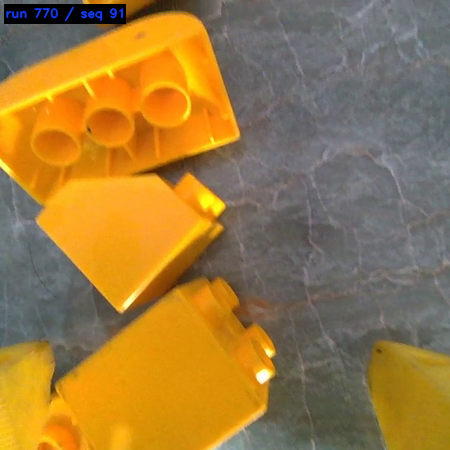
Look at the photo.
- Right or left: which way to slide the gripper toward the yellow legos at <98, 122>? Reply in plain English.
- Going by the photo, left.
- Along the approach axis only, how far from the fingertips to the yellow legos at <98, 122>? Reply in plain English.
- 2.9 centimetres ahead.
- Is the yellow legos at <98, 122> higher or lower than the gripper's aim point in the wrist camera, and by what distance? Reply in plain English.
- Around 5.4 centimetres up, I think.
